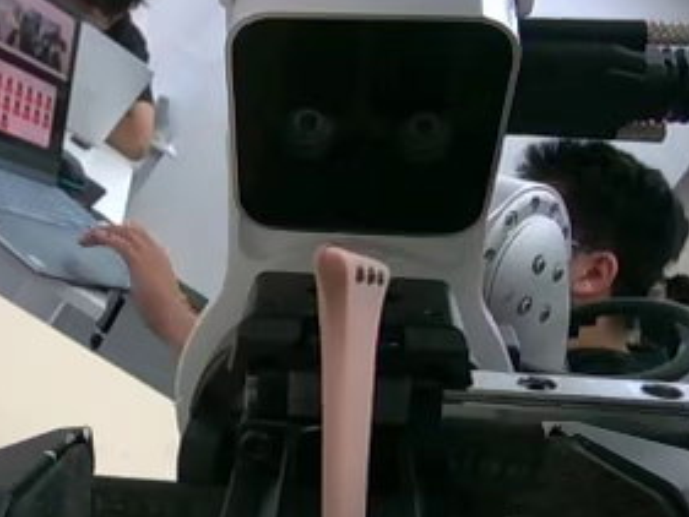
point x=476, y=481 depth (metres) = 0.15
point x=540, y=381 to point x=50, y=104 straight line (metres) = 1.06
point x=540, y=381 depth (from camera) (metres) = 0.17
